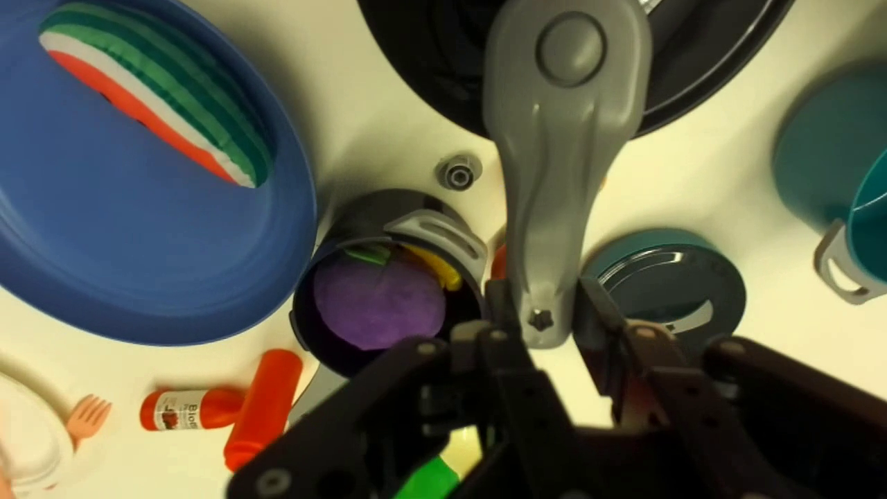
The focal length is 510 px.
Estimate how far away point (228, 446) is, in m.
0.350
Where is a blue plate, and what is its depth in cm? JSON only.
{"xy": [138, 236], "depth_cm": 36.4}
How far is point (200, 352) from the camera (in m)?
0.425
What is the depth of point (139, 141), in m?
0.331
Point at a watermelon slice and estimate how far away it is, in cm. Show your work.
Position in the image: (159, 103)
Endpoints: (139, 121), (195, 42)
Size in the image = sqrt((195 - 139)**2 + (121 - 42)**2) = 97 px
True size ~ 5.3 cm
Depth = focal length * true size / size in the image = 510 * 5.3 / 97 = 27.9 cm
